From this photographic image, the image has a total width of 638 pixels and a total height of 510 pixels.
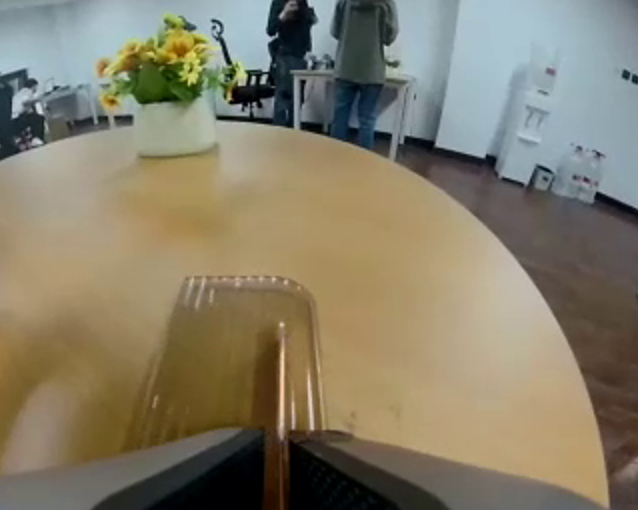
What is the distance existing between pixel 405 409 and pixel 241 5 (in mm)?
4149

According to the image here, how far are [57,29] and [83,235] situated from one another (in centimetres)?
575.6

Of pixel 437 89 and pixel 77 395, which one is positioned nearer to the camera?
pixel 77 395

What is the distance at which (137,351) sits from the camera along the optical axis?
138mm

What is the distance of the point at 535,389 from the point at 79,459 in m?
0.241

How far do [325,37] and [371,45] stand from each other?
1234 mm

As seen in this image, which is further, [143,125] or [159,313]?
[143,125]

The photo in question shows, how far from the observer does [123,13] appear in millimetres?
2920

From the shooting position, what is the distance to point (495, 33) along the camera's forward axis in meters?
2.506

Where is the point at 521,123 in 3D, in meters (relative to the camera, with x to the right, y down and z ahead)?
(2.017, -1.309, 2.660)

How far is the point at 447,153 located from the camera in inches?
126.92

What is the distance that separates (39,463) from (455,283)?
0.278 m

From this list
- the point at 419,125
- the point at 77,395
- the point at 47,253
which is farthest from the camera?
the point at 419,125

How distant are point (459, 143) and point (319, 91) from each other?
5.310 feet

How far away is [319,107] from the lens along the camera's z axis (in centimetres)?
321.2

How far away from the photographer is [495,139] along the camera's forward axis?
304.2cm

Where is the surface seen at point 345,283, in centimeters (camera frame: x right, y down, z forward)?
(1.7, 1.8, 20.0)

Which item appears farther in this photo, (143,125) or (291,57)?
(291,57)

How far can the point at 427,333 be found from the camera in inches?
6.76

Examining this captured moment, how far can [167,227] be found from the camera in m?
0.228

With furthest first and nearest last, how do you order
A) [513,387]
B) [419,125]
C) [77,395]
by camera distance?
[419,125] → [513,387] → [77,395]

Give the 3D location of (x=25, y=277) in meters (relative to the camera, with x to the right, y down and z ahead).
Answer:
(-0.228, 0.014, 0.169)

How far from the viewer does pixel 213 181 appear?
0.322 meters
